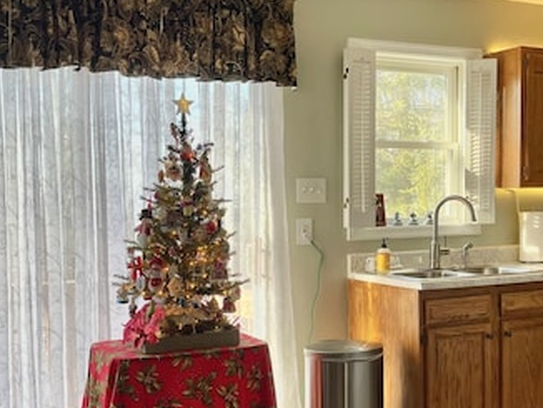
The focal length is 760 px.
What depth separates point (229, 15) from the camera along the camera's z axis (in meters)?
3.88

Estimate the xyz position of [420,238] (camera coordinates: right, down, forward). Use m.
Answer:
(0.91, 0.21, 4.57)

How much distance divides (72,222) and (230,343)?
955 mm

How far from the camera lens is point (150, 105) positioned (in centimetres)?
374

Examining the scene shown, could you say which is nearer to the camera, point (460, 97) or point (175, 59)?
point (175, 59)

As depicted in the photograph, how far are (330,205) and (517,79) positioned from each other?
4.70 ft

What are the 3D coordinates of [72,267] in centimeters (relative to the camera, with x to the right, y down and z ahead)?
(-93, 30, 357)

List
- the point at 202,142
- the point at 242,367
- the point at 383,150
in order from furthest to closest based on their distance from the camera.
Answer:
1. the point at 383,150
2. the point at 202,142
3. the point at 242,367

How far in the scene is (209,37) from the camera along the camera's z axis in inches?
151

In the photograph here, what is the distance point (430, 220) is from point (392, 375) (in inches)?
43.6

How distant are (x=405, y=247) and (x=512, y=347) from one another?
0.85m

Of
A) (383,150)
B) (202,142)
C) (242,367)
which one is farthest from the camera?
(383,150)

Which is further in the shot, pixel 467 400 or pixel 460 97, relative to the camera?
pixel 460 97

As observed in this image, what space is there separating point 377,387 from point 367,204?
1102mm

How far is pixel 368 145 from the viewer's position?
433 centimetres

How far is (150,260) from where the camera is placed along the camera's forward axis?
3219 millimetres

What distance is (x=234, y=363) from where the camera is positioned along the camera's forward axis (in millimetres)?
3210

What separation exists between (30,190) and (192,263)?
85 centimetres

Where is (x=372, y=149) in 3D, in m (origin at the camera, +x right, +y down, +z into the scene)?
(0.58, -0.31, 4.34)

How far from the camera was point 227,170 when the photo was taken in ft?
12.9

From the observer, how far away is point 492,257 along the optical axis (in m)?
4.78

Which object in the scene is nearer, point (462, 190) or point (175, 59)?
point (175, 59)

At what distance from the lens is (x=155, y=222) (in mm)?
3234
